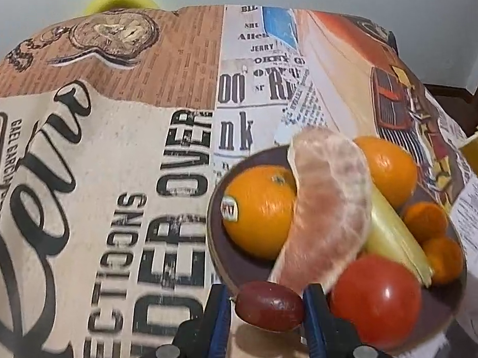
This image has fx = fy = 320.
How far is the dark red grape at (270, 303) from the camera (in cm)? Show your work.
Physical span ≈ 1.8 cm
Edge pixels: (261, 328), (278, 284)
Apparent span = √((278 - 261)² + (328 - 284)²) = 47 px
Distance from the camera = focal length × physical span / apparent span = 320 × 1.8 / 47 = 12.3 cm
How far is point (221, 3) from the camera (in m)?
1.01
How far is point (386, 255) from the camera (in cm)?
17.2
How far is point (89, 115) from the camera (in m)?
0.26
